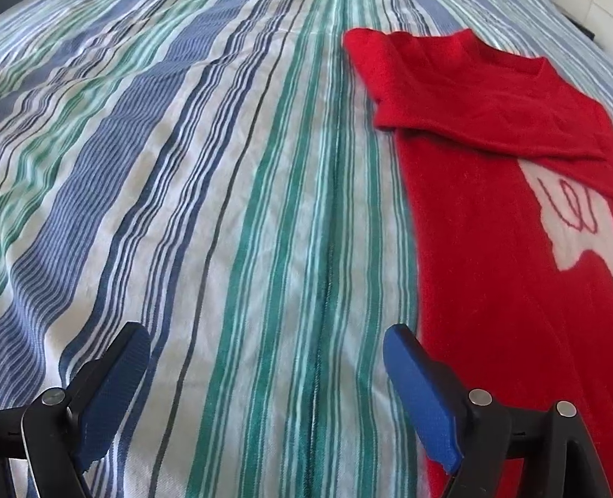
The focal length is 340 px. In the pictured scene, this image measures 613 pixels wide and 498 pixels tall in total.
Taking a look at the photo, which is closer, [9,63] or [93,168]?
[93,168]

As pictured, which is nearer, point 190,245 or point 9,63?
point 190,245

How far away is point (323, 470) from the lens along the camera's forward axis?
111 mm

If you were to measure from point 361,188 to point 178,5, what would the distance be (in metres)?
0.39

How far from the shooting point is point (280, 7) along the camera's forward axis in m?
0.35

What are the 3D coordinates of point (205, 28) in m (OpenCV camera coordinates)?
(-0.103, -0.241, 0.298)

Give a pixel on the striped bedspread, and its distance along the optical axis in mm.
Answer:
(171, 181), 181 mm

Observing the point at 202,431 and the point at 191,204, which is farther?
the point at 191,204

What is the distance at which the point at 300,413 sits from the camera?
124mm

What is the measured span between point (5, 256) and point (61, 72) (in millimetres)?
239

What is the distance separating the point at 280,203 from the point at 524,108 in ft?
0.88

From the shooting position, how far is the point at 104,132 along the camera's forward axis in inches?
7.81

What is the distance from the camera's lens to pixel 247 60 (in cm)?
25.9

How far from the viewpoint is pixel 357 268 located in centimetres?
16.1

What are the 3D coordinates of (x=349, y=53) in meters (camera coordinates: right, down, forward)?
(0.045, -0.181, 0.274)

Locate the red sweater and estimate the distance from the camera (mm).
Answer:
(536,268), 171 mm

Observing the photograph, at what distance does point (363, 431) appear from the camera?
0.12 metres

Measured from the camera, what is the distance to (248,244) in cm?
16.3

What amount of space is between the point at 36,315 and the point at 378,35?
0.34 meters
